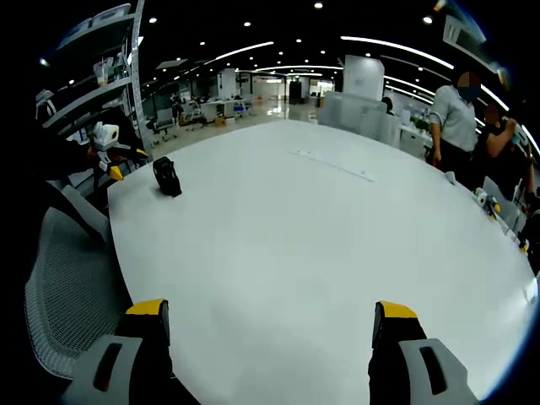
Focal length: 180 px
[request] What distance is there between the surface at x=355, y=103 and the surface at x=314, y=83? [centimetres] Say it as you would aloud.
[reply] Four hundred seventy-three centimetres.
[request] Compare the surface at x=274, y=66 with the surface at x=355, y=103: which one is closer to the camera?
[reply] The surface at x=355, y=103.
[request] Compute the depth of the surface at x=330, y=160 in camera coordinates. [centimetres] Say it as you would aloud.
[reply] Forty-nine centimetres.
[request] In terms of depth, which comes first from the camera: the surface at x=314, y=83 or the surface at x=171, y=294?
[reply] The surface at x=171, y=294.
